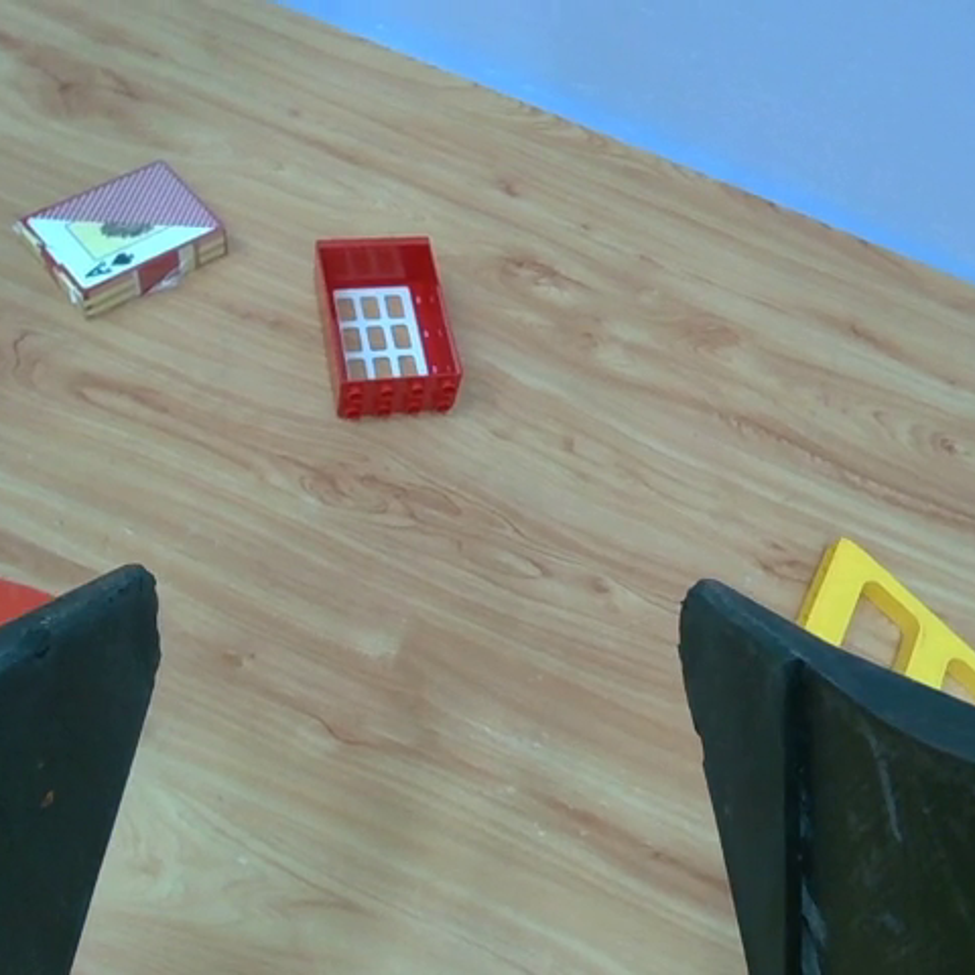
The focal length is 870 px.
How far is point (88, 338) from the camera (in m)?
0.464
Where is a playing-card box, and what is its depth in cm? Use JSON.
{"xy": [135, 232], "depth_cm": 47.7}
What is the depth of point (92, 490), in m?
0.423
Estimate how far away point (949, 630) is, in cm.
45.0
